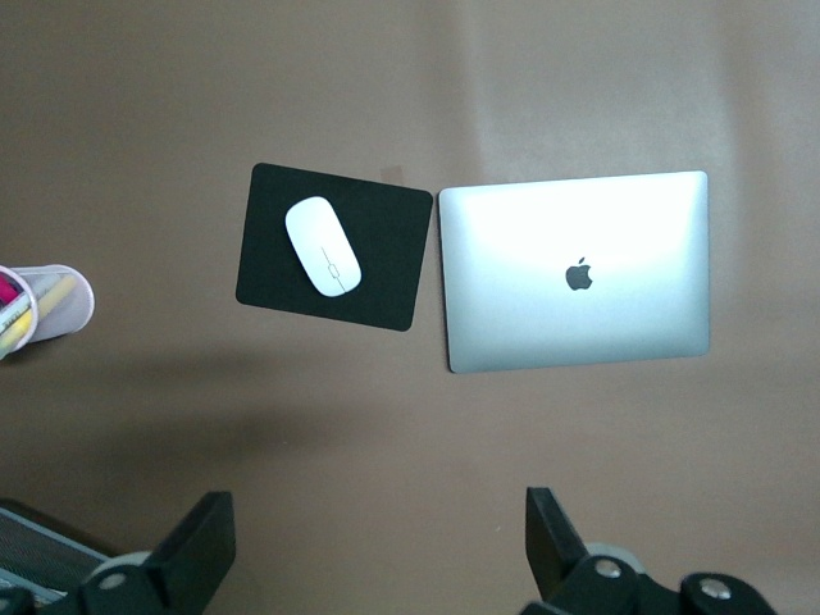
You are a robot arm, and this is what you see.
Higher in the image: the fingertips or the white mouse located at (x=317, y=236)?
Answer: The white mouse located at (x=317, y=236)
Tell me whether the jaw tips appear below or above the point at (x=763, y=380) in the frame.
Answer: Below
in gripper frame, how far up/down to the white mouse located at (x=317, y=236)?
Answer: Up by 11.2 centimetres
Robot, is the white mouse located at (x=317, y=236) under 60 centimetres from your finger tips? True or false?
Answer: True
